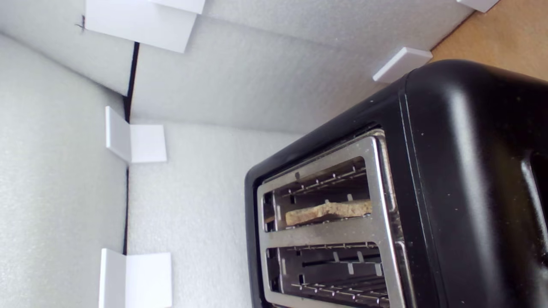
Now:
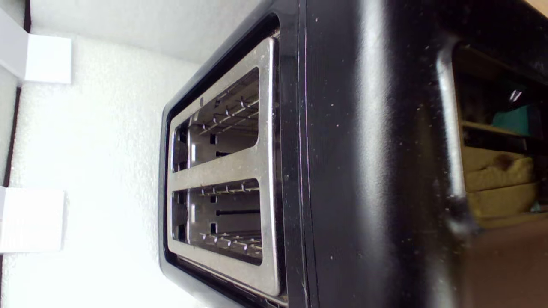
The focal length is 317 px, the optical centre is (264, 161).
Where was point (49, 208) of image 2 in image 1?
[161, 269]
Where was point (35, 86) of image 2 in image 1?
[139, 167]
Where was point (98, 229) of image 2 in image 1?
[200, 284]
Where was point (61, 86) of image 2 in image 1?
[159, 164]
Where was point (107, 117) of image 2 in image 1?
[196, 186]
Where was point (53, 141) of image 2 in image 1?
[158, 211]
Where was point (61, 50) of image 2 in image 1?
[156, 134]
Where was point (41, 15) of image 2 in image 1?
[138, 109]
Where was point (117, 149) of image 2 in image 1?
[207, 212]
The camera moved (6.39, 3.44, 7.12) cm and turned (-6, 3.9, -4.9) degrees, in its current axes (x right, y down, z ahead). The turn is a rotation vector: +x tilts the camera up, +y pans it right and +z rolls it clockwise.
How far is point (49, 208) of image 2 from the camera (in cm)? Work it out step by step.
Match in image 1: (161, 269)
Lens distortion: small
Corrected for the turn = (161, 269) rotated by (6, -3.9, 4.9) degrees = (132, 225)
Shift in x = 132 - 49 = 83 px
Pixels from centre = 132 - 264 = -132 px
Depth = (focal length × move right - pixels from centre × move ahead) / shift = (317 × 6.39 - (-132) × 7.12) / 83 = (2025.63 - (-939.84)) / 83 = 2965.47 / 83 = 35.7 cm
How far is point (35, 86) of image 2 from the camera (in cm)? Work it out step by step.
Match in image 1: (139, 167)
Lens distortion: small
Corrected for the turn = (139, 167) rotated by (6, -3.9, 4.9) degrees = (114, 121)
Shift in x = 114 - 35 = 79 px
Pixels from centre = 114 - 264 = -150 px
Depth = (focal length × move right - pixels from centre × move ahead) / shift = (317 × 6.39 - (-150) × 7.12) / 79 = (2025.63 - (-1068)) / 79 = 3093.63 / 79 = 39.2 cm
